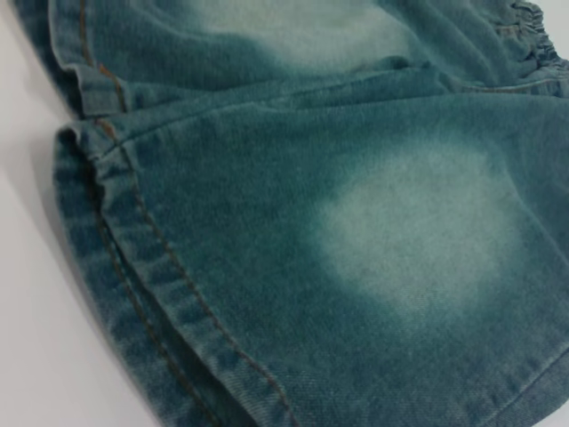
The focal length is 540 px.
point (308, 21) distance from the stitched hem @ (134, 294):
21.8 cm
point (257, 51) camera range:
28.6 cm
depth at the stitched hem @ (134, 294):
18.9 cm
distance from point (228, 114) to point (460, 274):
15.2 cm
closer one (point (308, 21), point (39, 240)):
point (39, 240)
